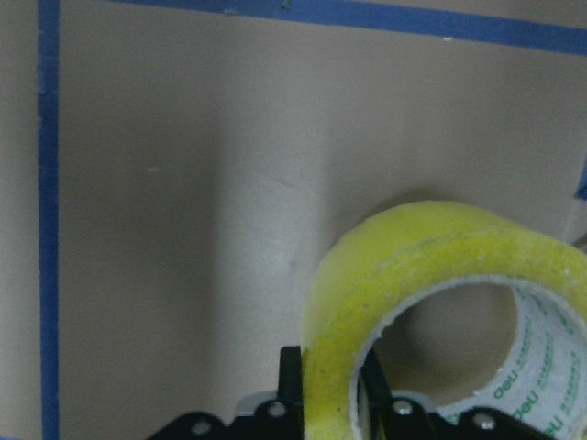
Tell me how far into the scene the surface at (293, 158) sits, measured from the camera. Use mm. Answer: roughly 186 mm
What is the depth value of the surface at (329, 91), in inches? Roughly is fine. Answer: roughly 7 in
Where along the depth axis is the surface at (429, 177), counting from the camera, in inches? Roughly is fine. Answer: roughly 7 in
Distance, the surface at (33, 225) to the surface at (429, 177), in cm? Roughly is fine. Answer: roughly 19 cm
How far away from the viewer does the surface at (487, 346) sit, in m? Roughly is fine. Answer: roughly 0.20 m
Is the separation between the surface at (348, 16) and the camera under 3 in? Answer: nope
